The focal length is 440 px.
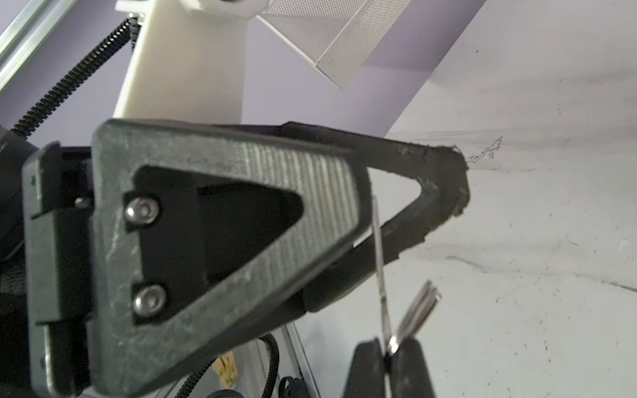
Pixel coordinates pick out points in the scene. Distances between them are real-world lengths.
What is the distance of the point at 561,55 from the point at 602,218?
189 mm

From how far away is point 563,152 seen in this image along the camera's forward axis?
387mm

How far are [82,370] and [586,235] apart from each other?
348 mm

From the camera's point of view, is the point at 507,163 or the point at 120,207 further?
the point at 507,163

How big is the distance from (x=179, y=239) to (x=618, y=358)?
308mm

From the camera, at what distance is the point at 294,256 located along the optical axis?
99mm

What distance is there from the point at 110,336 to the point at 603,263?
335mm

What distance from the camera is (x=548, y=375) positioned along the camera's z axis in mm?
328

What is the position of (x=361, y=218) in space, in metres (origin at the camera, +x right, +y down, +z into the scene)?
(0.009, 0.003, 0.091)

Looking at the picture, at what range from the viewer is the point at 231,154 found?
106mm

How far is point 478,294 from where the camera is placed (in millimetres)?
400

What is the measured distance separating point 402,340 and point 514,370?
0.30m

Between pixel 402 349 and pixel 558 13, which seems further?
pixel 558 13

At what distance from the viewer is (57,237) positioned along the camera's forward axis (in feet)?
0.42

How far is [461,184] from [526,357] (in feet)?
0.90

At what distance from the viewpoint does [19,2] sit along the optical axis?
1.529ft

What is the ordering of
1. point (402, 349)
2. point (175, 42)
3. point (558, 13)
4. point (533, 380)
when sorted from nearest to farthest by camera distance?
1. point (402, 349)
2. point (175, 42)
3. point (533, 380)
4. point (558, 13)

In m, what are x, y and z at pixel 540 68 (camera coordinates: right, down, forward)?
(0.247, -0.134, 0.447)

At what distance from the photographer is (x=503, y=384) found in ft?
1.16

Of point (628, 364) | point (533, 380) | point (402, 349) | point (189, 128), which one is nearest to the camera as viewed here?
point (402, 349)

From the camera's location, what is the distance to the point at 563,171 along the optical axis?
37.9cm

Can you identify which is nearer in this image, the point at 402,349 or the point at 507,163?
the point at 402,349

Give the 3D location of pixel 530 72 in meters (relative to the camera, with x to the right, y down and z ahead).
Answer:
(0.238, -0.131, 0.454)
